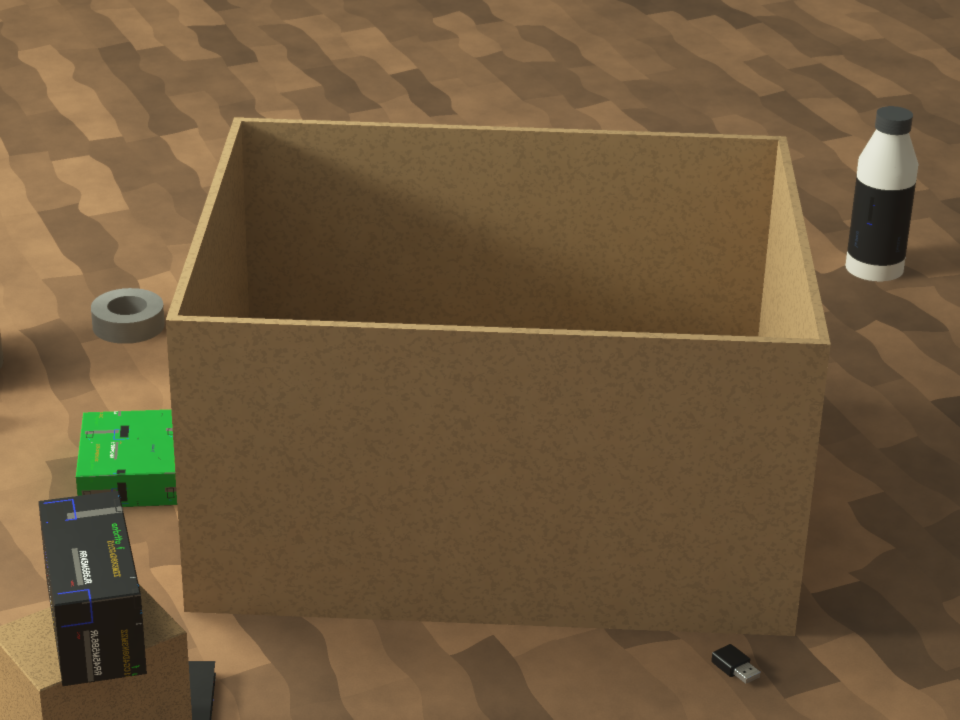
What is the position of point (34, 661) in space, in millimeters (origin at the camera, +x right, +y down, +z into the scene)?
(-247, 167, 1162)

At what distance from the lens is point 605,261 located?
156.7 centimetres

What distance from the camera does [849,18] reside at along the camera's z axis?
7.627 feet

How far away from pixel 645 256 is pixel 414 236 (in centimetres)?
17.3

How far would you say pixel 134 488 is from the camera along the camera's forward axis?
1.473 metres

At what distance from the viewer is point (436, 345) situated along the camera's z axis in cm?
126.9

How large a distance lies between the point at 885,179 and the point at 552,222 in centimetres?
34.8

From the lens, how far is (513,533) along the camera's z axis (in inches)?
52.64

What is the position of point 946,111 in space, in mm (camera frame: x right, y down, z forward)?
(469, -250, 2110)

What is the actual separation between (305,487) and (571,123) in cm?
82.8

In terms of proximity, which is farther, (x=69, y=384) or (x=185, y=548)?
(x=69, y=384)

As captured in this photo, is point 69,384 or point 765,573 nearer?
point 765,573

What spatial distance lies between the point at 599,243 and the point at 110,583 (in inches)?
21.85

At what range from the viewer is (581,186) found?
153.6cm

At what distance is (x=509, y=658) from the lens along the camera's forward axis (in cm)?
134.4

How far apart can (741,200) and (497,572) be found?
0.362m

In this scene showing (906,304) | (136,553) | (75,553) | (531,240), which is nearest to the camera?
(75,553)

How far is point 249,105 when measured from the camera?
2.086m

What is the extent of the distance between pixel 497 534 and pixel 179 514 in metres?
0.203

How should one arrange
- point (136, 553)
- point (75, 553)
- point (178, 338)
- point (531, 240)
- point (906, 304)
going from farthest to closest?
1. point (906, 304)
2. point (531, 240)
3. point (136, 553)
4. point (178, 338)
5. point (75, 553)

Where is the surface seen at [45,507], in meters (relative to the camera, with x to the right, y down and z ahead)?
(-0.247, 0.084, 1.193)

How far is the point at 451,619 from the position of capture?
1.374m
